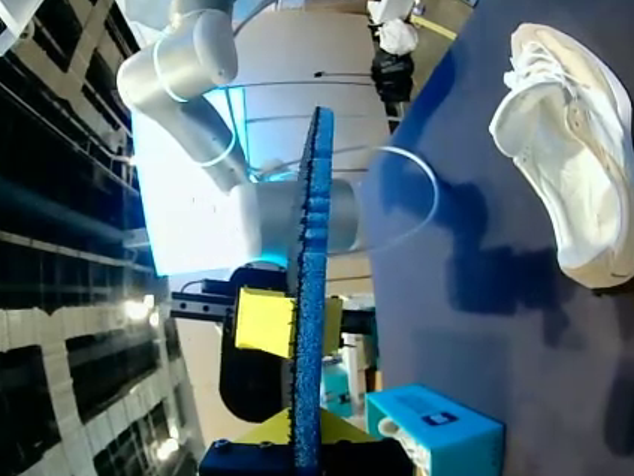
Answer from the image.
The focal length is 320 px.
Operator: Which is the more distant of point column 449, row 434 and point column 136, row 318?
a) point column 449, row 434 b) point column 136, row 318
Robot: b
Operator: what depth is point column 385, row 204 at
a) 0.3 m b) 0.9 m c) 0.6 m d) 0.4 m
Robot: b
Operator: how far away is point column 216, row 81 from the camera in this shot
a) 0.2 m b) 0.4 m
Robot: b
